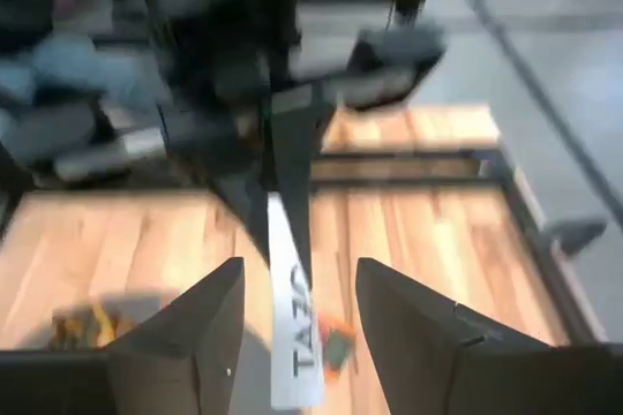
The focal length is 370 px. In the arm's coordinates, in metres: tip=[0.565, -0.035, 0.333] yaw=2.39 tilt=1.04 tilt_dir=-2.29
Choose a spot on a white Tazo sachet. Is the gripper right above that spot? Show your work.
White Tazo sachet: pixel (299, 386)
Going straight down, the gripper lands at: (301, 313)
Offset right in the picture ~ -0.001 m
Offset up in the picture ~ -0.023 m
Picture right, in the arm's axes = (cos(yaw), sin(yaw)) = (cos(2.39), sin(2.39)) = (-0.731, 0.683)
Picture up, in the arm's axes = (-sin(yaw), cos(yaw)) = (-0.683, -0.731)
Move = offset right * picture right + offset up * picture up = -0.001 * (-0.731, 0.683) + (-0.023) * (-0.683, -0.731) = (0.016, 0.016) m
New position = tip + move = (0.565, -0.035) + (0.016, 0.016) = (0.581, -0.019) m
Distance to move = sqrt(0.016**2 + 0.016**2) = 0.023 m
Lined up (within 0.02 m)? 0.023 >= 0.02, so no
